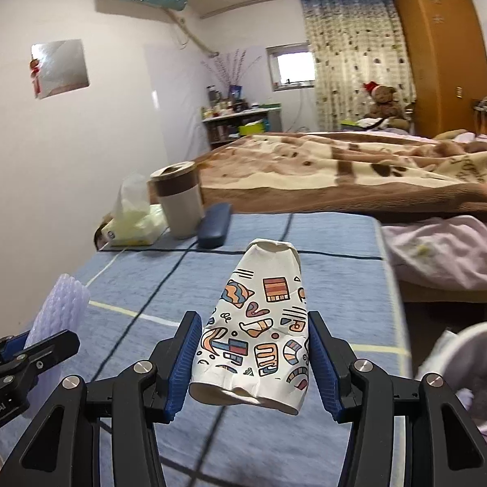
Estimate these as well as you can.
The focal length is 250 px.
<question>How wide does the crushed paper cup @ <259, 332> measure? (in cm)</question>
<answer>About 4.3 cm</answer>
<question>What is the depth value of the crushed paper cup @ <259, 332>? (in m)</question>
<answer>About 0.103 m</answer>
